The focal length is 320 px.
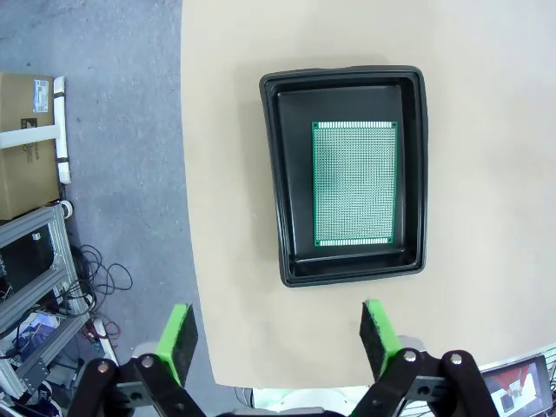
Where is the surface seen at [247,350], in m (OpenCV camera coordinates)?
(-0.038, 0.167, 0.352)

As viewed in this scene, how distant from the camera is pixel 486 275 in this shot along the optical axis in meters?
0.311

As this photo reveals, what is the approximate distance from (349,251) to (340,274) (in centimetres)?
3.0

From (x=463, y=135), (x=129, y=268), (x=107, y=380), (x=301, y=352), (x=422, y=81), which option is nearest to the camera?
(x=107, y=380)

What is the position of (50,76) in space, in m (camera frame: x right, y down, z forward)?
(-1.054, -0.630, 1.066)

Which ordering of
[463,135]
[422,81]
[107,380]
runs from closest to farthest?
[107,380], [422,81], [463,135]

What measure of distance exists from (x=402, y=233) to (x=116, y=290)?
1458 mm

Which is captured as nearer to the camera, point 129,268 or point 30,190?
point 30,190

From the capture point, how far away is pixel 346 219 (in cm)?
29.6

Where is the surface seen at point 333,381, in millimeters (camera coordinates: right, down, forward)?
(71, 222, 364)

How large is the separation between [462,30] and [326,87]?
0.529 feet

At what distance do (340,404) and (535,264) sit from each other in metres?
0.431

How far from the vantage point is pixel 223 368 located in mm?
364

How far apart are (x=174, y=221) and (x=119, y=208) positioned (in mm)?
267

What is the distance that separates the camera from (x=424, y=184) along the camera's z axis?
255 millimetres

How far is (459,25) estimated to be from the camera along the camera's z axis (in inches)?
9.22

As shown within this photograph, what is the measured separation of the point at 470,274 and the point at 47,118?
154.7 centimetres

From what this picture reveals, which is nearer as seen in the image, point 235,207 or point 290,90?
point 290,90

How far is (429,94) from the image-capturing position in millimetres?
258

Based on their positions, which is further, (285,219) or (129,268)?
(129,268)

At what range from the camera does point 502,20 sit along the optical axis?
0.225 m

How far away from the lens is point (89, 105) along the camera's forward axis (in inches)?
43.58

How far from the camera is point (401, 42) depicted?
245 mm
